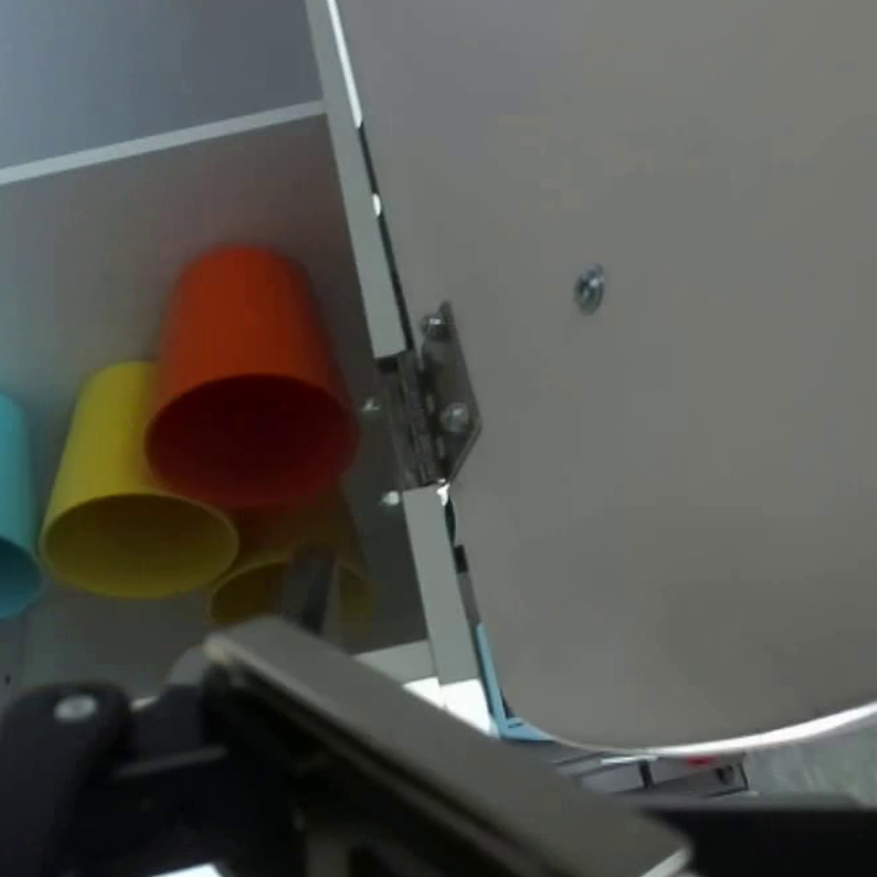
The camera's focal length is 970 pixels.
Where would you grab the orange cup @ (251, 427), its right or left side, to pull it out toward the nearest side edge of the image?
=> left
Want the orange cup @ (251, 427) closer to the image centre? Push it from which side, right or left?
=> left
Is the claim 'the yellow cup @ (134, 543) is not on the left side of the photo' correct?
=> no
